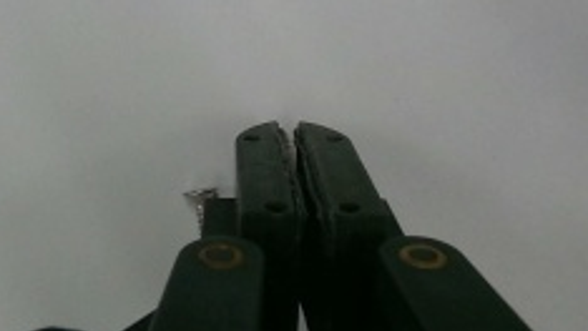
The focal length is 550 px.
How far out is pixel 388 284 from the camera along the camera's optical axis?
6.5 centimetres

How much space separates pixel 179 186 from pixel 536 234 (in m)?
0.072

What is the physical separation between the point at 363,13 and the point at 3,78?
0.080 meters

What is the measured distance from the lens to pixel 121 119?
0.114m

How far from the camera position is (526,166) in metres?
0.114

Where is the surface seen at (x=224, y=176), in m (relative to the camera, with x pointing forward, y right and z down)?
(0.113, -0.014, 0.002)

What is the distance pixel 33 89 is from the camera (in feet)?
0.373

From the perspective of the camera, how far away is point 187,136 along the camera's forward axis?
113 mm

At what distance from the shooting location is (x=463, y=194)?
0.113 metres

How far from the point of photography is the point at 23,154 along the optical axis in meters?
0.113

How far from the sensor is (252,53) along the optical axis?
0.377ft

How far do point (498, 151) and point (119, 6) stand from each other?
0.085 metres

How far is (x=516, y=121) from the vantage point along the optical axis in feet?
0.375

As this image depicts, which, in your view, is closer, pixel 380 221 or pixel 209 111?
pixel 380 221

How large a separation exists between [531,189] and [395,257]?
0.057 m

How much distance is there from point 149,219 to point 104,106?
0.086 ft

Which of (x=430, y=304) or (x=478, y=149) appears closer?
(x=430, y=304)

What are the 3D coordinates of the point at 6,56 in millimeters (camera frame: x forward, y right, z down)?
(114, -64, -24)

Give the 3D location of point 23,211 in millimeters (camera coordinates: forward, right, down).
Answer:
(112, -58, 10)

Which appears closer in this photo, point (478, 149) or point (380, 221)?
point (380, 221)
